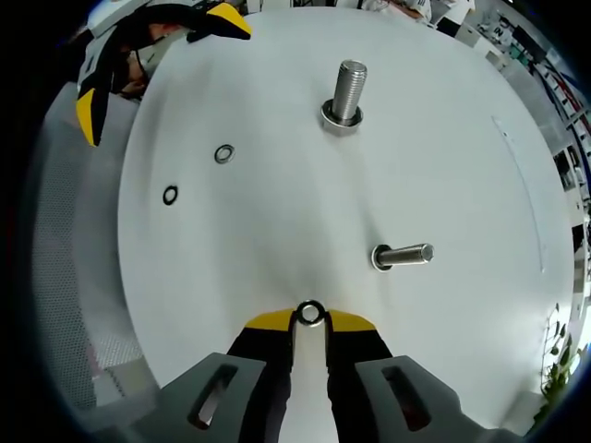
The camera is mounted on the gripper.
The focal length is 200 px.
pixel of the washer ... (311, 305)
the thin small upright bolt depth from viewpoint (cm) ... 9.5
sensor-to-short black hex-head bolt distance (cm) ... Not visible
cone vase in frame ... 0
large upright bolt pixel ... (344, 92)
